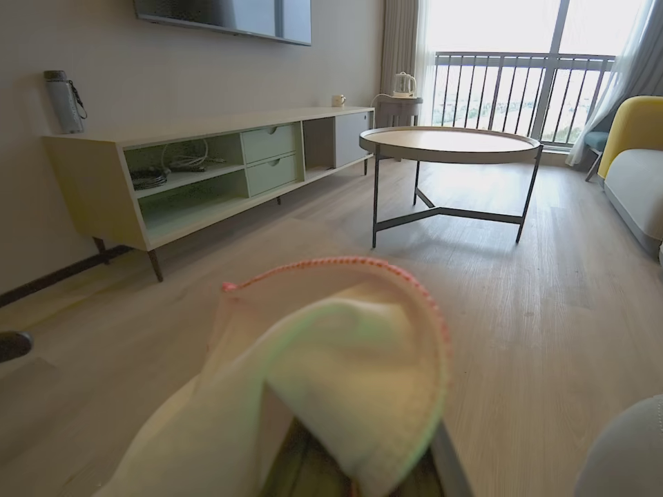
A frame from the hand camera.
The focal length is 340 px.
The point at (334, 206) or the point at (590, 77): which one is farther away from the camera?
the point at (590, 77)

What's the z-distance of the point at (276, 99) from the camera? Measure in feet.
7.3 feet

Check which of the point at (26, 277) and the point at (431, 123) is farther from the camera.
the point at (431, 123)

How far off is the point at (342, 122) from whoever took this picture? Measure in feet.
7.2 feet

